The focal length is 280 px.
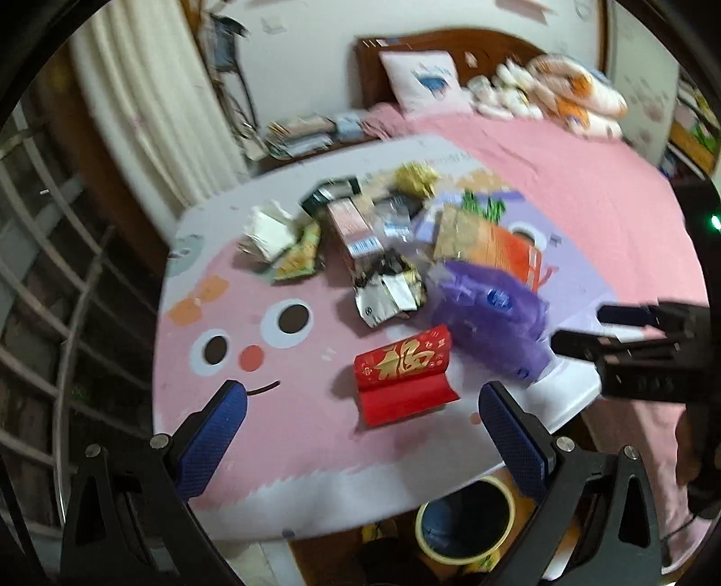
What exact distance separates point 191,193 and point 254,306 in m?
0.412

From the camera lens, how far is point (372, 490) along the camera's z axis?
220mm

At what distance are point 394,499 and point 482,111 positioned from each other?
1.512 metres

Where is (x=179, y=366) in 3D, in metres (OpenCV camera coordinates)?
(-0.250, 0.086, 0.319)

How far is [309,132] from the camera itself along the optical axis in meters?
0.973

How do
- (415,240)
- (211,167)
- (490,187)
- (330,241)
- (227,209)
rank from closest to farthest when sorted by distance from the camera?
(415,240), (330,241), (490,187), (227,209), (211,167)

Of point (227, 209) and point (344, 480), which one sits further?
point (227, 209)

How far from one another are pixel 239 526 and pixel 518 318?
0.350 metres

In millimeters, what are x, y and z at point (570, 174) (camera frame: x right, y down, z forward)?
(764, -471, 707)

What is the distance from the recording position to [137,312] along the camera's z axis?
537 millimetres

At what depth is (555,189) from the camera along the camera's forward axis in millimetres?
651

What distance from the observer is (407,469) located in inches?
9.00

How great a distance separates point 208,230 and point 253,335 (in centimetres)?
29.3

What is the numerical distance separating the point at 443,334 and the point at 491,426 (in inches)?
6.45

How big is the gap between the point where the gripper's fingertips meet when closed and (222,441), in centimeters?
7.0

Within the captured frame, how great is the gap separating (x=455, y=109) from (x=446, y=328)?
1.224 meters

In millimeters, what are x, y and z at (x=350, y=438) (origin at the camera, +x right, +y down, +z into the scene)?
(-9, 133, 253)

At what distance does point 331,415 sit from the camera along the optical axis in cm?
26.8

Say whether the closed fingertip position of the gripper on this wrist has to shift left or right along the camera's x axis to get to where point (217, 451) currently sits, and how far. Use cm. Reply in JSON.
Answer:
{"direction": "left", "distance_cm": 5.1}

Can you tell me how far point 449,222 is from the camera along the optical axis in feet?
1.084

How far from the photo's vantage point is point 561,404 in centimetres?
23.2

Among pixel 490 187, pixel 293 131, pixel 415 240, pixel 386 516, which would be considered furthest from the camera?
pixel 293 131

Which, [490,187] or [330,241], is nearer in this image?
[330,241]

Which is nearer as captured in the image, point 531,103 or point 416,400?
point 416,400

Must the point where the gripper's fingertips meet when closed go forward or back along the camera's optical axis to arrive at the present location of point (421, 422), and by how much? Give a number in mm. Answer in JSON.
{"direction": "forward", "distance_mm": 122}

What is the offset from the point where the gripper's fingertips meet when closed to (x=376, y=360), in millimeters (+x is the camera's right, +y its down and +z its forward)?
(15, 18, 127)

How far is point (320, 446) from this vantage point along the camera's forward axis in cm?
25.1
